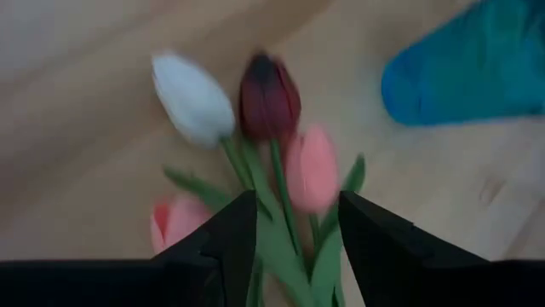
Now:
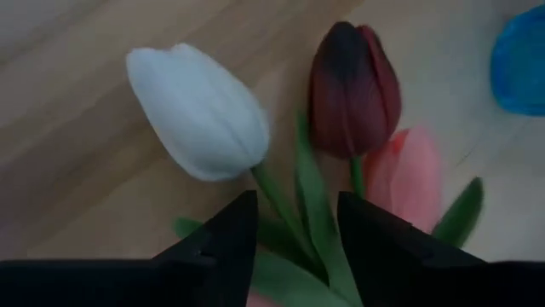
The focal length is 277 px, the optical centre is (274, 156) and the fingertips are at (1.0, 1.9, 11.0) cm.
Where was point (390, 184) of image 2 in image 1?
[300, 161]
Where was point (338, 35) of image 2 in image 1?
[258, 60]
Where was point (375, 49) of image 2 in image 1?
[281, 71]
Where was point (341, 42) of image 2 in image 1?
[259, 64]
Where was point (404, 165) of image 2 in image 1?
[308, 150]
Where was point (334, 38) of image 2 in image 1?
[255, 62]
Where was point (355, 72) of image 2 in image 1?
[268, 83]
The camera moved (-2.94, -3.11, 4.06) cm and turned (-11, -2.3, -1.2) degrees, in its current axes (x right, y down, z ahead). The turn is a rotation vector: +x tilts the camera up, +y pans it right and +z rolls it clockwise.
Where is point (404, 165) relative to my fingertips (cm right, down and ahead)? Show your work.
Same point in image 1: (308, 150)
Lens distortion: small
Corrected for the turn = (308, 150) rotated by (11, 2.3, 1.2) degrees = (321, 97)
Disparity in x = 321 - 404 = -83 px
Pixels from centre = 321 - 274 = 47 px
Depth = (focal length * move right - pixels from centre * move ahead) / disparity = (277 * (-2.94) - 47 * 4.06) / (-83) = (-814.38 - 190.82) / (-83) = -1005.2 / (-83) = 12.1 cm
Right of the camera = (x - centre x) * depth / focal length = (404 - 274) * 12.1 / 277 = 5.7 cm
Down from the camera = (y - centre y) * depth / focal length = (165 - 156) * 12.1 / 277 = 0.4 cm
From the fingertips = (right, down, depth) - fingertips = (5.7, 0.4, 12.1) - (1.0, 1.9, 11.0) = (4.7, -1.5, 1.1) cm
If I closed now, would that point be between the fingertips? no
